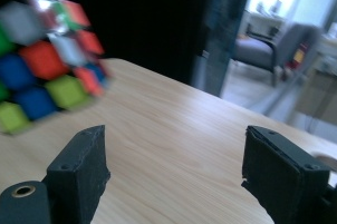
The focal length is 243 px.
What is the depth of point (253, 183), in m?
0.093
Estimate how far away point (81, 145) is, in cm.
8.1
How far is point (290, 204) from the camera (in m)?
0.071
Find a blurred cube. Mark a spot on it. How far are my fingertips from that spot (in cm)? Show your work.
Where the fingertips would meet: pixel (174, 142), depth ≈ 11.2 cm
Blurred cube: pixel (34, 67), depth ≈ 12.1 cm
Forward = object depth - fingertip depth = 12.1 - 11.2 = 0.9 cm
Right of the fingertips ≈ -6.9 cm
Down from the fingertips ≈ -3.7 cm
Total distance = √(forward² + right² + down²) = √(0.9² + (-6.9)² + (-3.7)²) = 7.9 cm
